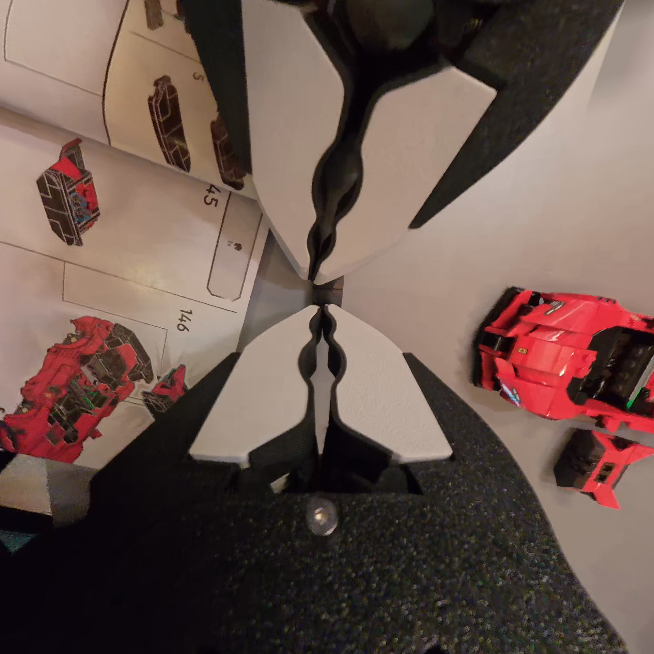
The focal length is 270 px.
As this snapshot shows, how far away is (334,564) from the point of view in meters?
0.044

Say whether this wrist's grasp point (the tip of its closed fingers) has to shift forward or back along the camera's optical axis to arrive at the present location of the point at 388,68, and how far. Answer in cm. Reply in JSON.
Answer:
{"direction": "back", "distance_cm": 7.1}

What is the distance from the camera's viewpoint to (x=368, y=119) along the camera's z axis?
7.3cm

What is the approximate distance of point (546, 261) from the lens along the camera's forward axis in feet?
0.512

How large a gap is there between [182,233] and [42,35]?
7.3 centimetres

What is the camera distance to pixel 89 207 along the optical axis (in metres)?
0.126

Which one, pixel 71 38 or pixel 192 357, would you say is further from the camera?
pixel 192 357

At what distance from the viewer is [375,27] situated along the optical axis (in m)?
0.097

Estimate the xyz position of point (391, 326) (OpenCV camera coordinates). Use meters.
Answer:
(0.037, 0.000, 0.159)

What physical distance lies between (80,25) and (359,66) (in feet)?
0.338

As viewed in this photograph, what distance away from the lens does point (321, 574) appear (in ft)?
0.142

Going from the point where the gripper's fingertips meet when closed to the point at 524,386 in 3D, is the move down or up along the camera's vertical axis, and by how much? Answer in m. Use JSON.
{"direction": "down", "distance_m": 0.041}

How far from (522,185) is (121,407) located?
25.1cm

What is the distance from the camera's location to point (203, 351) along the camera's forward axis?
0.151 m

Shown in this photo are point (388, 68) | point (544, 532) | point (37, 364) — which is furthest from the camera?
point (37, 364)

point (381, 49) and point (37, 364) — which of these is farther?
point (37, 364)

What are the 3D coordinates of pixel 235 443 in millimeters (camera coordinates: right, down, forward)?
(-22, 28, 66)

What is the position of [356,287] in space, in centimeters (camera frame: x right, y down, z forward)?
(1.6, -2.1, 15.1)

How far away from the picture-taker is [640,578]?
0.244 meters

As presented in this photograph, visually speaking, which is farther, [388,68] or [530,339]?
[530,339]

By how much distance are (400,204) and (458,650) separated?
0.324ft

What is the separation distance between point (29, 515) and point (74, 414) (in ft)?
0.532

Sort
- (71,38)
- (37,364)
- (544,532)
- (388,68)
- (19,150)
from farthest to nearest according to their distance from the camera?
(37,364) → (19,150) → (71,38) → (388,68) → (544,532)

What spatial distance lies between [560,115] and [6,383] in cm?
31.8

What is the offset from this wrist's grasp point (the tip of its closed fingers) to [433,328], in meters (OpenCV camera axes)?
(0.065, 0.010, 0.018)

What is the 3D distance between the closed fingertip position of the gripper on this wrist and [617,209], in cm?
17.1

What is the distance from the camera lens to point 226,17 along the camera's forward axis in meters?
0.062
